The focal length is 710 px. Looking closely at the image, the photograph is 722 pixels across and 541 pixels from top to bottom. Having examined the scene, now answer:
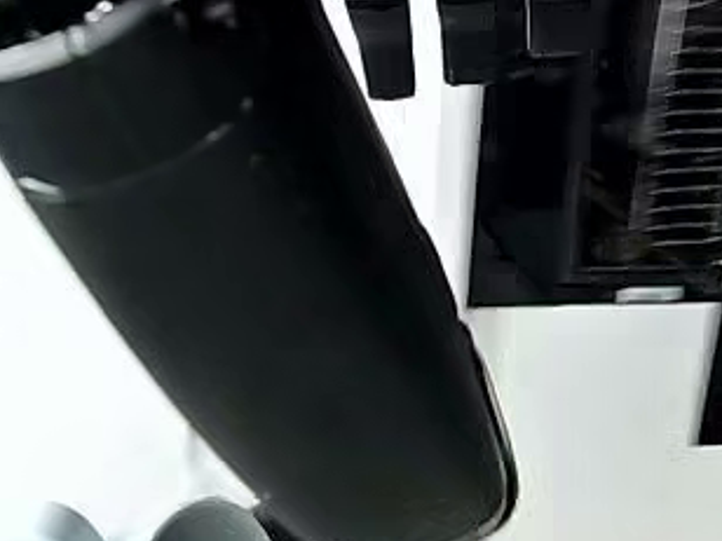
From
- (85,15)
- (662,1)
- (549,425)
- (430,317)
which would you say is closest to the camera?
(85,15)

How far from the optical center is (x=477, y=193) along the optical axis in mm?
567

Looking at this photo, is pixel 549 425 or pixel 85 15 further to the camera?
pixel 549 425

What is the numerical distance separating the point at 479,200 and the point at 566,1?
432 millimetres

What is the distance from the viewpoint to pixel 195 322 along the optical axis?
0.067 meters

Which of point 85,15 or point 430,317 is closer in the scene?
point 85,15

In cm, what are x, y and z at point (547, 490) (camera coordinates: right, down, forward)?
(17.5, 20.3, 68.1)

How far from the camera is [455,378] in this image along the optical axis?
0.084m

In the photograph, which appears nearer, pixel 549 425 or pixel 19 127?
pixel 19 127

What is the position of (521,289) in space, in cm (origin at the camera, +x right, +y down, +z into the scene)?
(13.9, 1.5, 60.8)

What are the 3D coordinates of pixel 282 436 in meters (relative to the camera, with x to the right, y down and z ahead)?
(-0.008, 0.017, 0.078)

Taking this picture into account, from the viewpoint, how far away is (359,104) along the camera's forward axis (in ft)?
0.219

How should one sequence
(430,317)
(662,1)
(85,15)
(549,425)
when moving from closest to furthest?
(85,15) → (430,317) → (662,1) → (549,425)

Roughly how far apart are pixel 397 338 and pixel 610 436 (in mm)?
660

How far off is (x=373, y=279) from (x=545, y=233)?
0.546m

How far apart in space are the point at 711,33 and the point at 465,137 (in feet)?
0.717

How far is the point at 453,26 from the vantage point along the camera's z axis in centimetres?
15.7

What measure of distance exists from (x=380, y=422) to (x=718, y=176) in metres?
0.603

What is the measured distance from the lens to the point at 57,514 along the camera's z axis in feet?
0.805

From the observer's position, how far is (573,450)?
0.671 metres

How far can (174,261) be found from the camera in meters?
0.062

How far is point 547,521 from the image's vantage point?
0.692 meters

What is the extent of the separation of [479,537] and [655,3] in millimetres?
537
